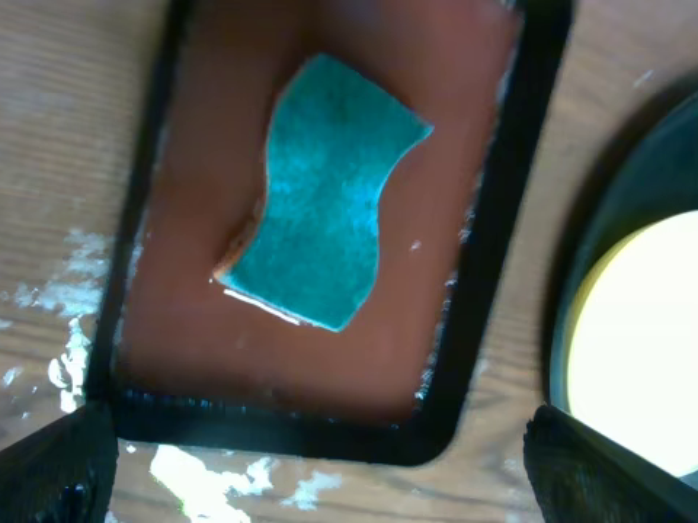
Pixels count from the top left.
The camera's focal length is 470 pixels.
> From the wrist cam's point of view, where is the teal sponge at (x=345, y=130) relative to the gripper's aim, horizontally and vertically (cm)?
1.1 cm right and 3.0 cm up, roughly.
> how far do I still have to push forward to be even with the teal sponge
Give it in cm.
I'd say 15.7 cm.
